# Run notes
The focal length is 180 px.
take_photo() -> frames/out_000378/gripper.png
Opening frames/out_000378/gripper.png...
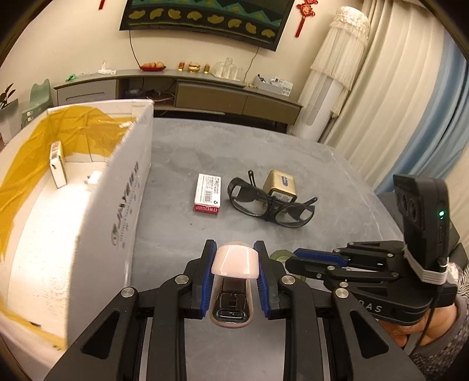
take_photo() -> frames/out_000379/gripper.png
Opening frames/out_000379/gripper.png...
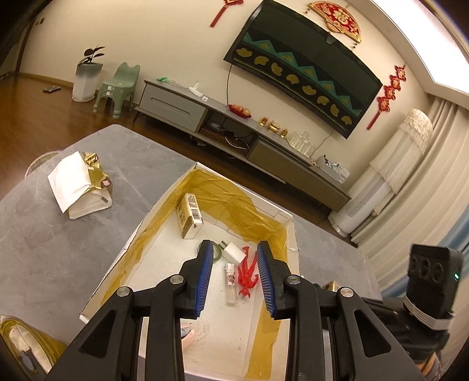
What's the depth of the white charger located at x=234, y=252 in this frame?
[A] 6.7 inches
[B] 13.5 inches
B
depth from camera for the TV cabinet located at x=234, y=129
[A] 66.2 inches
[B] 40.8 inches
A
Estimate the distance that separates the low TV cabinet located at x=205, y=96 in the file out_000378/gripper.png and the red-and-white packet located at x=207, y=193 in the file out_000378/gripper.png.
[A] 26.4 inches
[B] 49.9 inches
B
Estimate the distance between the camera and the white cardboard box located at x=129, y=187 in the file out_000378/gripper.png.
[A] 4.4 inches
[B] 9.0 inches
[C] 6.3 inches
C
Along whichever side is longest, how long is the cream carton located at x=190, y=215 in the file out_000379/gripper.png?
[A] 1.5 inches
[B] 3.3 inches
B
